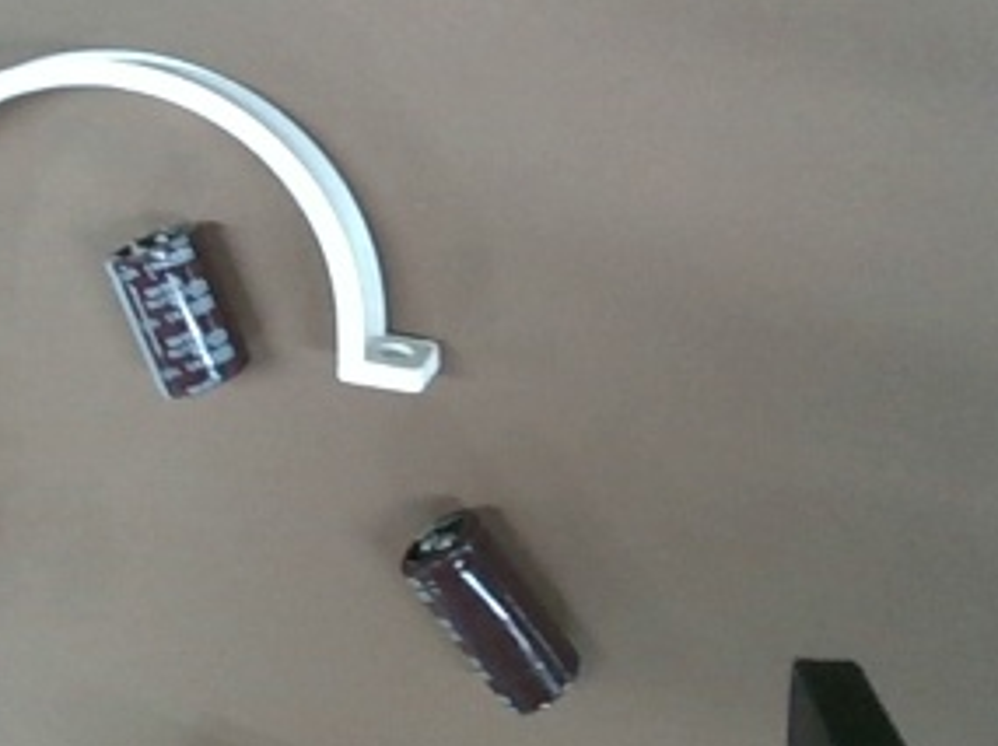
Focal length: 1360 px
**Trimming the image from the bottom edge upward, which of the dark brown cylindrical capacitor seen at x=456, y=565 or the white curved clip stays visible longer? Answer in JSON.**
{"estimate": "the white curved clip"}

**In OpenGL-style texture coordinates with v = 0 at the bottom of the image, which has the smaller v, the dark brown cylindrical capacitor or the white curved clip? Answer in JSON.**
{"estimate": "the dark brown cylindrical capacitor"}

